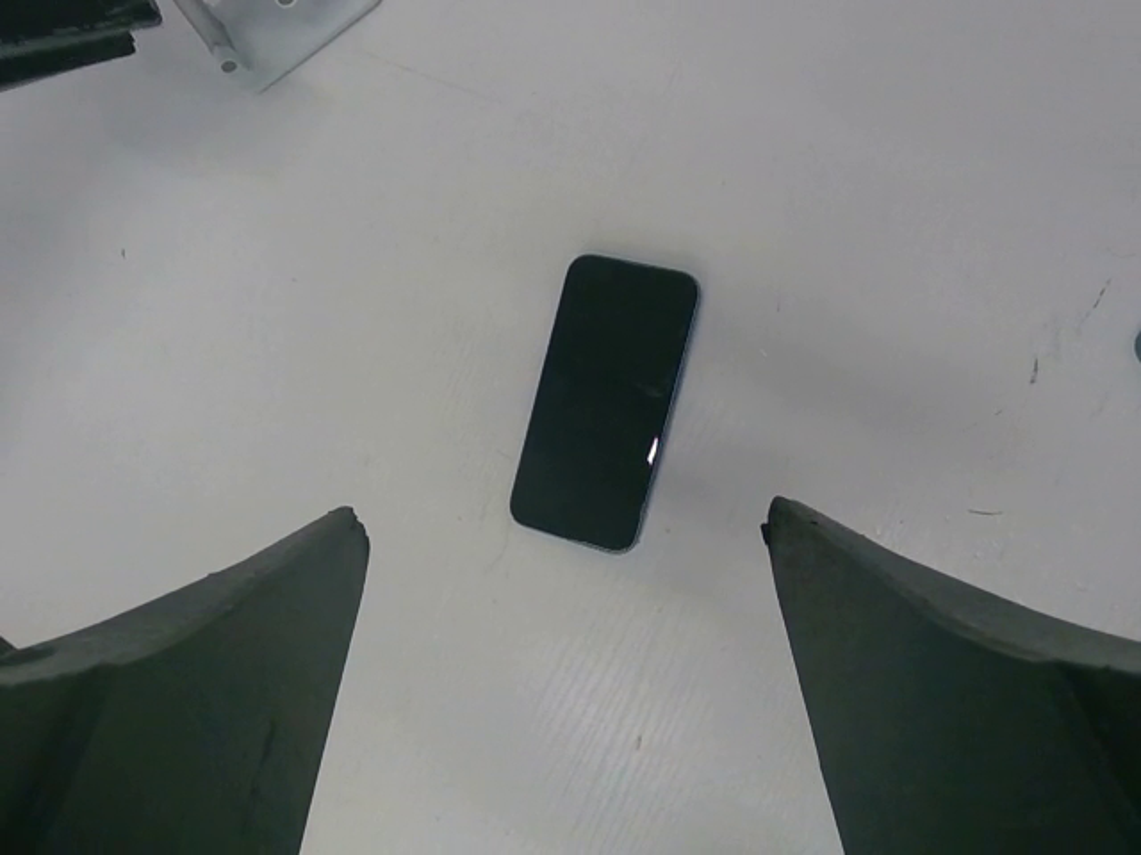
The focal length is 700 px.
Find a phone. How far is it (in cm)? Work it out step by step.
Position in the image: (624, 321)
Edges: (571, 539), (639, 264)
Apparent span = sqrt((639 - 571)^2 + (539 - 264)^2) = 283 px
True span ≈ 14.4 cm
Depth = focal length * true span / apparent span = 700 * 14.4 / 283 = 35.6 cm
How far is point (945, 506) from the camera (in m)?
0.319
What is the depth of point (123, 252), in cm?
45.1
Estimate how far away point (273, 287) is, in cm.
41.9
